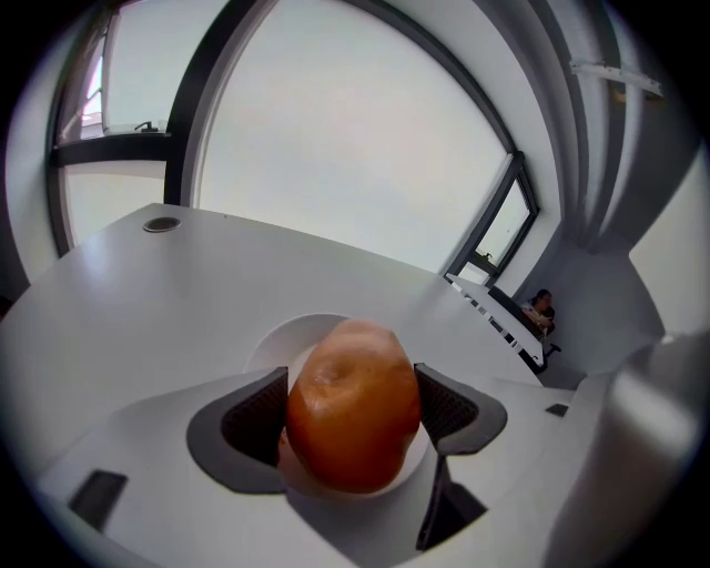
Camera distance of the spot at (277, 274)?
0.228m
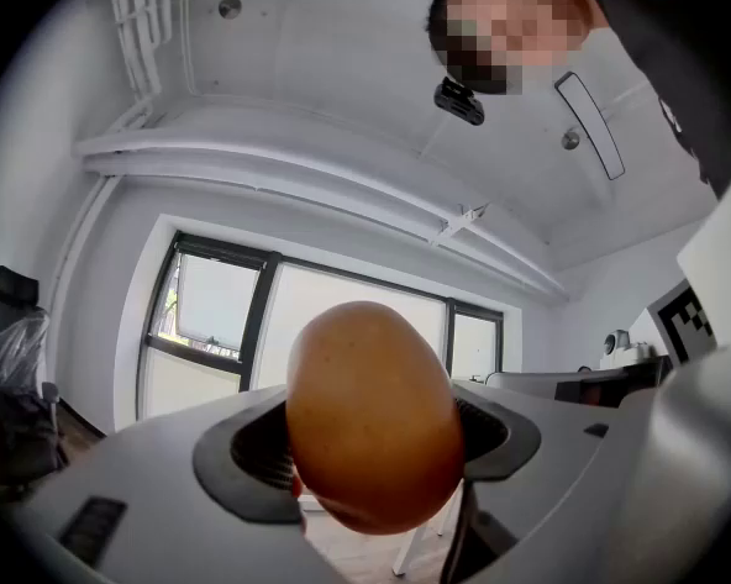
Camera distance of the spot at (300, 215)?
1.190m
